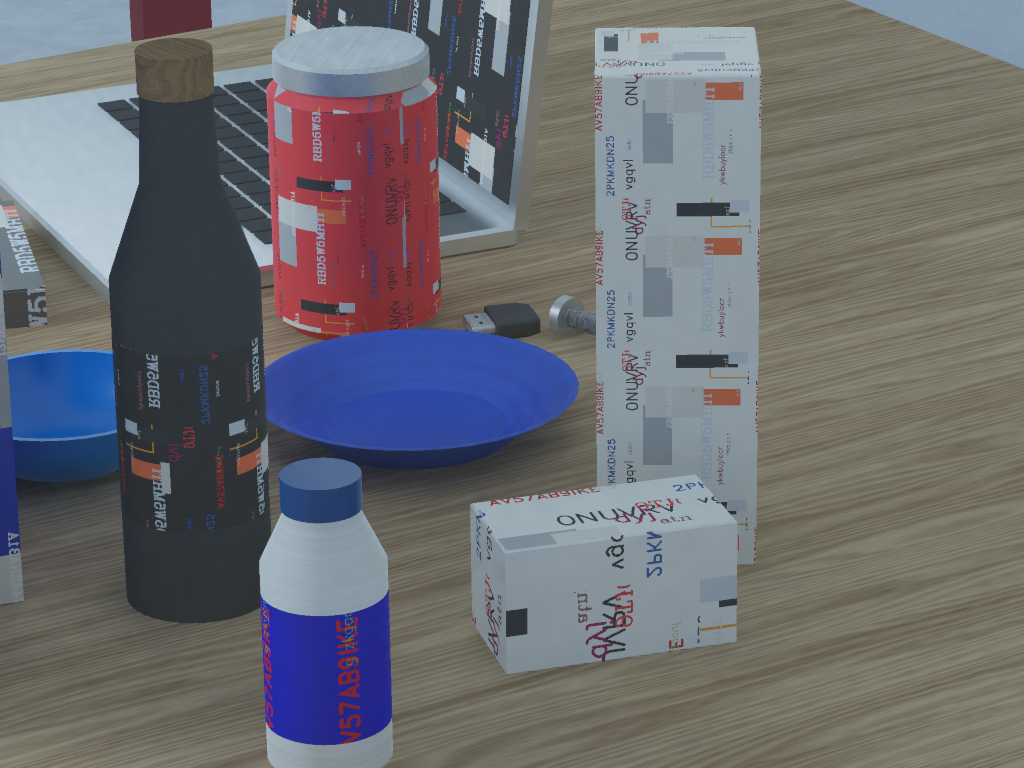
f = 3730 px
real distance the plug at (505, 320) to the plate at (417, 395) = 0.09 m
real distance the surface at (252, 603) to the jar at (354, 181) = 0.31 m
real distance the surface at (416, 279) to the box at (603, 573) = 0.37 m
